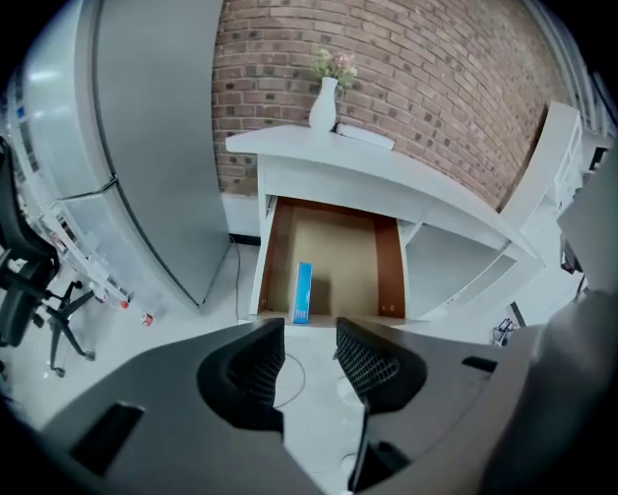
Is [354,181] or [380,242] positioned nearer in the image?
[354,181]

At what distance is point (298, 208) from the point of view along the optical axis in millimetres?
419

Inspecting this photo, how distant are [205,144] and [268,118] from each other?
31.4cm

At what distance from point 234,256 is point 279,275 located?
2.553 ft

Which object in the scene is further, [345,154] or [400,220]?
[400,220]

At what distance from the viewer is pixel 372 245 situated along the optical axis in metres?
0.411

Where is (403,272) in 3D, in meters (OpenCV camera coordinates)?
(0.205, 0.053, 0.288)

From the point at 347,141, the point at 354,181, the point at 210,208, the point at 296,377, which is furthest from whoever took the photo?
the point at 210,208

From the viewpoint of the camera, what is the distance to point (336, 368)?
0.618 meters

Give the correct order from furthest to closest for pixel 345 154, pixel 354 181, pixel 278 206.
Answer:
pixel 278 206, pixel 354 181, pixel 345 154

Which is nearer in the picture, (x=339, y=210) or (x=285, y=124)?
(x=339, y=210)

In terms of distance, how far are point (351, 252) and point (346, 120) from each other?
2.092 ft

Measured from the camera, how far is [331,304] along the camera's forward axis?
346 millimetres

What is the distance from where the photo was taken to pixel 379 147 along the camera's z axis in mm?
487

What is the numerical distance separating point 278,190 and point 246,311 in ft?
2.437

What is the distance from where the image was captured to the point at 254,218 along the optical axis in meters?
0.947

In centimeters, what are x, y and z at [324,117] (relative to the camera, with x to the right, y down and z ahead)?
(5.9, -52.0, 48.5)

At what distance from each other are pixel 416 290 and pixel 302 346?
781mm

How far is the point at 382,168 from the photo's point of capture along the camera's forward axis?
16.7cm

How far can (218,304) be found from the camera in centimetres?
73.9

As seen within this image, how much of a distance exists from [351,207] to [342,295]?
0.217 meters

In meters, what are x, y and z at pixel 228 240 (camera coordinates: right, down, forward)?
(-0.581, -0.051, 1.010)

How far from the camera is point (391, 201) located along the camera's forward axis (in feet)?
0.790
